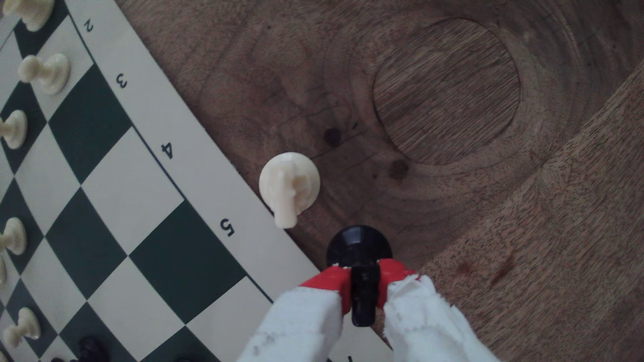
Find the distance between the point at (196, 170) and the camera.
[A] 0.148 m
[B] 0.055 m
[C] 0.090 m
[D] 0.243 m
[A]
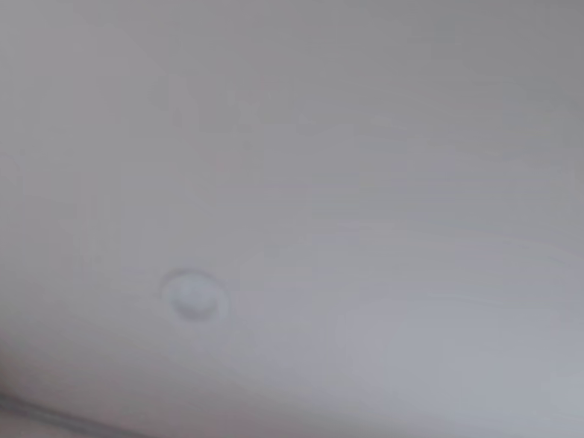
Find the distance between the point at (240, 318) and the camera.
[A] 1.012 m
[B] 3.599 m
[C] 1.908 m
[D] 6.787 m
[C]
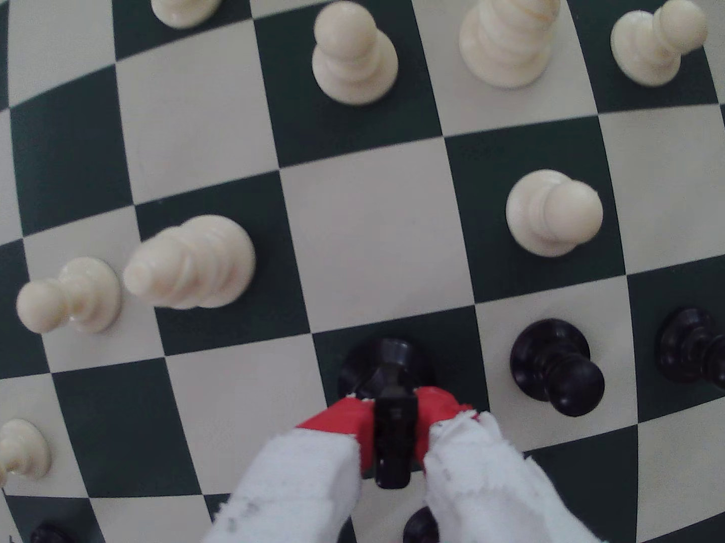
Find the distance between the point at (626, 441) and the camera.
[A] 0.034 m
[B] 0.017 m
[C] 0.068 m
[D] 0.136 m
[D]
